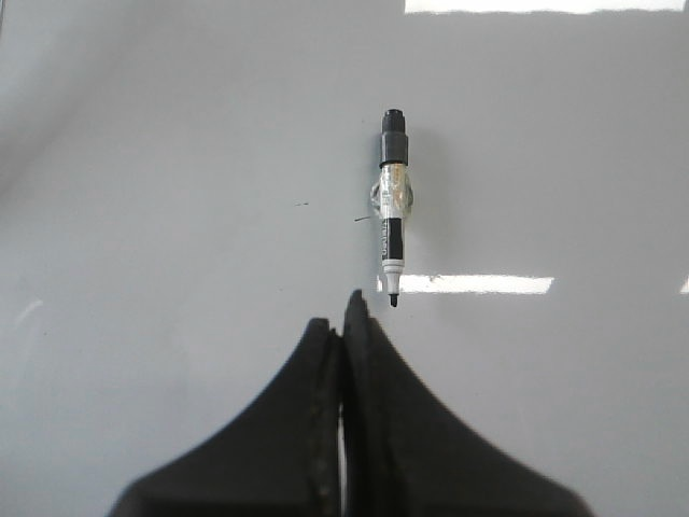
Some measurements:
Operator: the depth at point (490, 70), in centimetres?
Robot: 40 centimetres
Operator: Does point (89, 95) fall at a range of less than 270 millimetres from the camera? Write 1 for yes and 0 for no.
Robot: 0
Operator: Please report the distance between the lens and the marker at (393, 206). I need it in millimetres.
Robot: 349 millimetres
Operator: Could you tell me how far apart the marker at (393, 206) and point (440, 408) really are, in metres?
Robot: 0.28 metres
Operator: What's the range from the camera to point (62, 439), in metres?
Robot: 0.35 metres
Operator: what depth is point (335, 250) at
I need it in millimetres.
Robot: 372 millimetres
